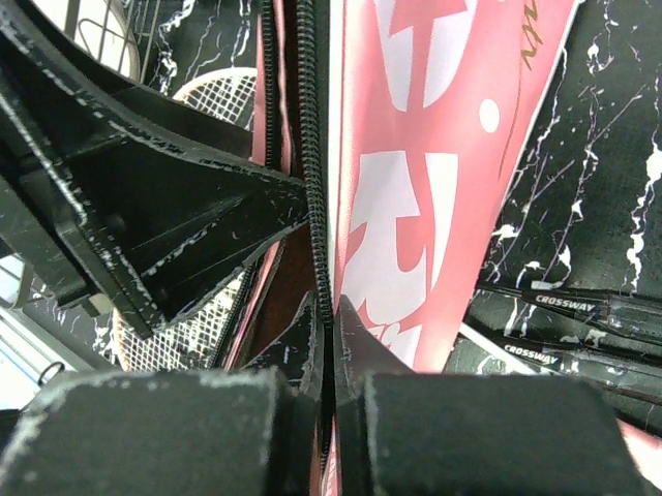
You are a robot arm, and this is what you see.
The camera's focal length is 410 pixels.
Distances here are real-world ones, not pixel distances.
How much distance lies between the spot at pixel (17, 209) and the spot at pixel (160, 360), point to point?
About 38.2 cm, straight-line.
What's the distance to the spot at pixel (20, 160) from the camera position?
About 11.0 cm.
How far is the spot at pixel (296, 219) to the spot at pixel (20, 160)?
Best guess: 9.1 cm.
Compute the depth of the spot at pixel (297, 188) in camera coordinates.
Somewhere near 16.0 cm.
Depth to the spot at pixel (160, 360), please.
I'd say 45.4 cm.
